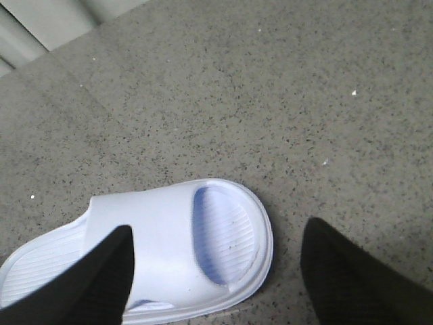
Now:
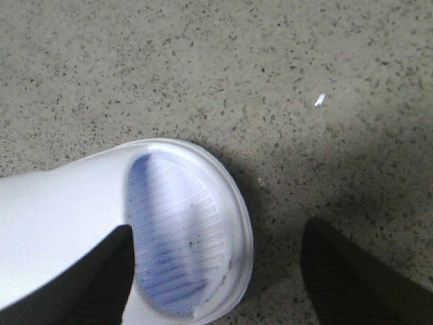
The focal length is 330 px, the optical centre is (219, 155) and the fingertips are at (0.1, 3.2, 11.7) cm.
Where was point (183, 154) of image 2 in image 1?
[230, 187]
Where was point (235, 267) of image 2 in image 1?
[259, 258]
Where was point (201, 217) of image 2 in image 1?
[239, 229]
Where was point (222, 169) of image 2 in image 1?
[256, 199]
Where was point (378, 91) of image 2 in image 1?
[364, 158]
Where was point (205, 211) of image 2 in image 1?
[241, 225]
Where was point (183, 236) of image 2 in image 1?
[225, 242]
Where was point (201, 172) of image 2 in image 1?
[242, 200]
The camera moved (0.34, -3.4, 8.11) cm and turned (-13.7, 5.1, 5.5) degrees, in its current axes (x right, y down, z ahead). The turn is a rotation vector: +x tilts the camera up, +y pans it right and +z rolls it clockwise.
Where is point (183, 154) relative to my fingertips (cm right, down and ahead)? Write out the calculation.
Match in image 1: (230, 187)
Lens distortion: small
With the camera's turn undone = (230, 187) rotated by (13.7, -5.1, -5.5) degrees = (200, 108)
Parallax in y = 108 - 154 = -46 px
Pixels from centre = 108 - 155 = -47 px
Depth = (focal length * move down - pixels from centre * move ahead) / parallax = (330 * (-3.4) - (-47) * 8.11) / (-46) = (-1122 - (-381.17)) / (-46) = -740.83 / (-46) = 16.1 cm
Right of the camera = (x - centre x) * depth / focal length = (183 - 219) * 16.1 / 330 = -1.8 cm
Down from the camera = (y - centre y) * depth / focal length = (154 - 155) * 16.1 / 330 = 0.0 cm
From the fingertips = (right, down, depth) - fingertips = (-1.8, 0.0, 16.1) - (0.1, 3.2, 11.7) = (-1.9, -3.2, 4.4) cm
Between the fingers? no
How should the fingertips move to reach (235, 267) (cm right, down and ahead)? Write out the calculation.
Match in image 1: (259, 258)
Lens distortion: small
With the camera's turn undone = (259, 258) rotated by (13.7, -5.1, -5.5) degrees = (234, 173)
Parallax in y = 173 - 267 = -94 px
Pixels from centre = 173 - 155 = 18 px
Depth = (focal length * move down - pixels from centre * move ahead) / parallax = (330 * (-3.4) - 18 * 8.11) / (-94) = (-1122 - 145.98) / (-94) = -1267.98 / (-94) = 13.5 cm
Right of the camera = (x - centre x) * depth / focal length = (235 - 219) * 13.5 / 330 = 0.7 cm
Down from the camera = (y - centre y) * depth / focal length = (267 - 155) * 13.5 / 330 = 4.6 cm
From the fingertips = (right, down, depth) - fingertips = (0.7, 4.6, 13.5) - (0.1, 3.2, 11.7) = (0.6, 1.4, 1.8) cm
Between the fingers? no
